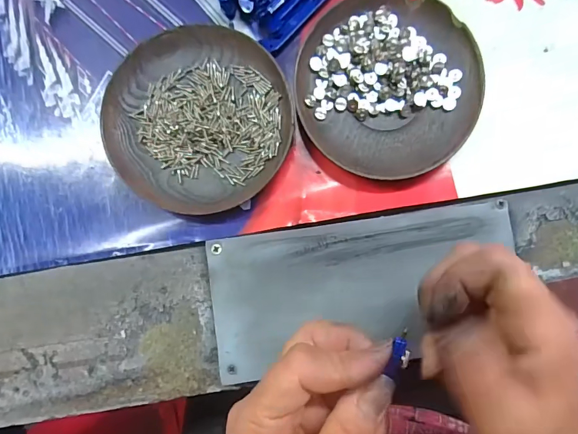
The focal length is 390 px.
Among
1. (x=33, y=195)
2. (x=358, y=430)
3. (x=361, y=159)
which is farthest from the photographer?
(x=33, y=195)

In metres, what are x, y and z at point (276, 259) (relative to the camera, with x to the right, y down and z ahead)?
(-0.008, 0.029, 0.247)

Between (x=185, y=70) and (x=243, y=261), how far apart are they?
0.426 feet

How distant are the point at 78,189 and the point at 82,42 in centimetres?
9.9

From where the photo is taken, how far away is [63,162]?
273 millimetres

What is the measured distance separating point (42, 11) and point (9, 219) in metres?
0.142

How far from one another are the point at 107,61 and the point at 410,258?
239 mm

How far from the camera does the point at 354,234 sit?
0.803ft

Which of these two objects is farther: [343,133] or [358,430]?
[343,133]

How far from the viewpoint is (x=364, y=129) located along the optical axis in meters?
0.255

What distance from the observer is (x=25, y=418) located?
0.258 m

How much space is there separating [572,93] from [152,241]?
0.293 metres

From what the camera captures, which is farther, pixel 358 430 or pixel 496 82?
pixel 496 82

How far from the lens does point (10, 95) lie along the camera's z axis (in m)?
0.284

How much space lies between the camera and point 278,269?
9.69 inches

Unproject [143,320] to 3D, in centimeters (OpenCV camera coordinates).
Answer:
(-9.6, 7.0, 26.0)

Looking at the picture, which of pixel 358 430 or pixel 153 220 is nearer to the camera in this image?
pixel 358 430

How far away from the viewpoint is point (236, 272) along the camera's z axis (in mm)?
249

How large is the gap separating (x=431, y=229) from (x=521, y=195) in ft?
0.213

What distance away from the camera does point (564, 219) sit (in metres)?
0.243

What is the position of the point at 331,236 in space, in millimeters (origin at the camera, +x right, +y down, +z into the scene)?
(28, 13, 246)

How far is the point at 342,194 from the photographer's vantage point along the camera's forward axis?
0.253 metres

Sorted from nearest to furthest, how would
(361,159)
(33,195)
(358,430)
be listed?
(358,430), (361,159), (33,195)
